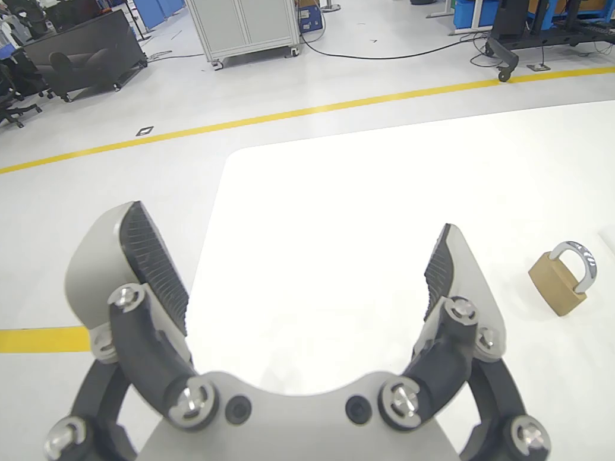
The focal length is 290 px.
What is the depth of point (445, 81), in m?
1.966
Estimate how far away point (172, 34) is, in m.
4.392
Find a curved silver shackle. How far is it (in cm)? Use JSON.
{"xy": [583, 254], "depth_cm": 19.6}
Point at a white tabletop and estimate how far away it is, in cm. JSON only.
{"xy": [352, 196], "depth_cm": 36.1}
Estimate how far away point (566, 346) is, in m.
0.212
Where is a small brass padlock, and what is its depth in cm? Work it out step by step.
Position in the image: (556, 284)
Opposite edges: (549, 251), (584, 300)
Size in the image = √((584 - 549)² + (300 - 251)²) = 60 px
Physical size ≈ 4.4 cm
Distance = focal length × physical size / size in the image = 290 × 4.4 / 60 = 21.3 cm
